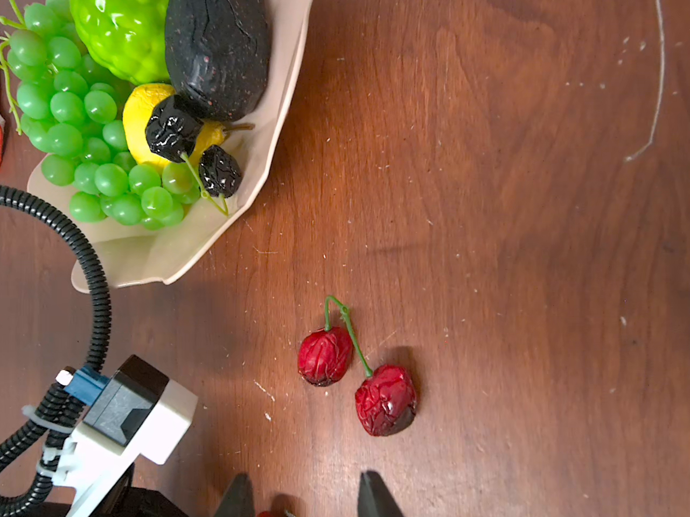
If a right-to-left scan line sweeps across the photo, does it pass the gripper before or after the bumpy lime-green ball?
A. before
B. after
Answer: A
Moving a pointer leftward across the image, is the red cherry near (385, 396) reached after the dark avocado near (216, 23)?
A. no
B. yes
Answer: A
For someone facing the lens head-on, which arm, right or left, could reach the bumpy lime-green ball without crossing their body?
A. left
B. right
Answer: B
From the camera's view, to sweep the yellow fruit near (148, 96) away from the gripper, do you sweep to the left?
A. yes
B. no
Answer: A
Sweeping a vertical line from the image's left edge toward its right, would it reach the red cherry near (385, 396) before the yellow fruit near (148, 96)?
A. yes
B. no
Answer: B
